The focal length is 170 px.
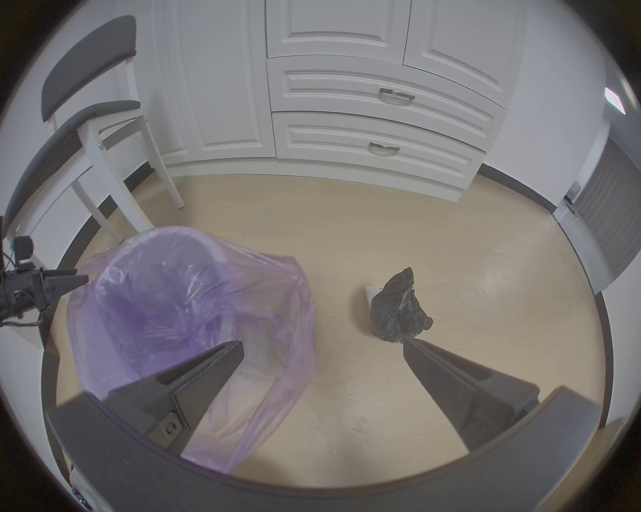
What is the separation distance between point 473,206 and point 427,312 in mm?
672

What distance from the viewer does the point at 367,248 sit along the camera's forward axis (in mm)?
468

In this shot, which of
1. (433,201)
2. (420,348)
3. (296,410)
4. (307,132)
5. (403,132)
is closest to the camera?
(420,348)

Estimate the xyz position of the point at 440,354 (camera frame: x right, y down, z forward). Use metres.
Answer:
(0.055, 0.045, 0.063)

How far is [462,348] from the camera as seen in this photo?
11.98 inches

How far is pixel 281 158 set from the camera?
0.629m

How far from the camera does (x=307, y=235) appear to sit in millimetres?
492

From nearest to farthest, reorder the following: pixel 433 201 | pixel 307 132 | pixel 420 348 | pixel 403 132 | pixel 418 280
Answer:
1. pixel 420 348
2. pixel 418 280
3. pixel 403 132
4. pixel 307 132
5. pixel 433 201

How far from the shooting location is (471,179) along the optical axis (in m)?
0.523

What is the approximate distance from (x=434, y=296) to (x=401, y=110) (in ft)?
1.826

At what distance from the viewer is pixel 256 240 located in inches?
18.76

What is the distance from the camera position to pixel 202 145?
1.900 ft

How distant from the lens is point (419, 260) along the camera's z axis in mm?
449

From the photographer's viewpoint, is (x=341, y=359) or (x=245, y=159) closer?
(x=341, y=359)

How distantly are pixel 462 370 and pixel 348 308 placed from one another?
0.329 meters

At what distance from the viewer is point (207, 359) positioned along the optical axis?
0.060 m

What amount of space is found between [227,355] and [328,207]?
1.791 ft

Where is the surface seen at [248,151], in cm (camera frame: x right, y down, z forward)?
(-29.2, -42.6, 60.4)

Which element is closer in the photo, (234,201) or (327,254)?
(327,254)

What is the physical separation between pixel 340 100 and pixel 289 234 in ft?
1.474

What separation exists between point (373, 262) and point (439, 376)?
39.7 cm

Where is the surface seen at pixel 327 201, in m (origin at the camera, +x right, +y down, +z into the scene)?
(0.025, -0.190, 0.587)

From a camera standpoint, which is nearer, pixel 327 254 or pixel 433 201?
pixel 327 254
